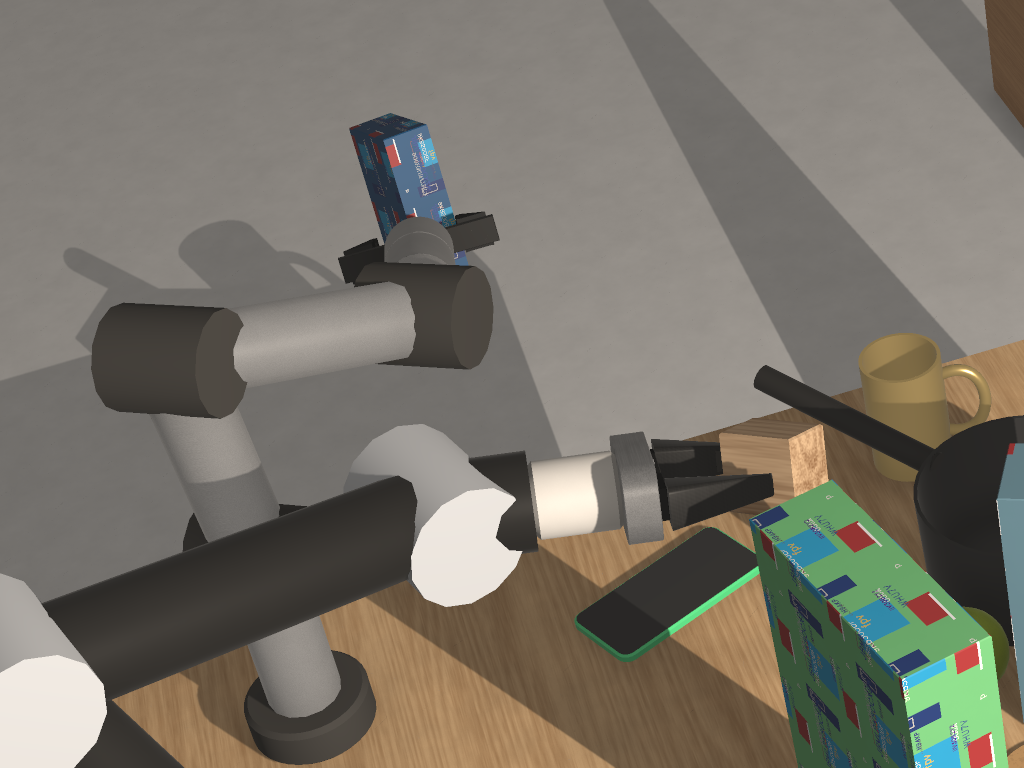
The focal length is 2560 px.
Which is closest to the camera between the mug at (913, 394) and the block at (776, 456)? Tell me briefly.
I'd say the block.
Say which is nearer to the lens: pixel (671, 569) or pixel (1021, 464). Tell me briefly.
Going with pixel (1021, 464).
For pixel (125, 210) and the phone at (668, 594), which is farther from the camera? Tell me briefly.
Pixel (125, 210) is the more distant one.
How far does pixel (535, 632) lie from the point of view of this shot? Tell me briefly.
About 6.9 feet from the camera.
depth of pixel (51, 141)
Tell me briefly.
Looks like 14.6 feet.
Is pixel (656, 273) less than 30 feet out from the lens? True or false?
true
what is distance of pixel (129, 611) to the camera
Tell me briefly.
About 5.2 feet from the camera.
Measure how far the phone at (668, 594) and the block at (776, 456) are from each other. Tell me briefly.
Roughly 1.1 feet.
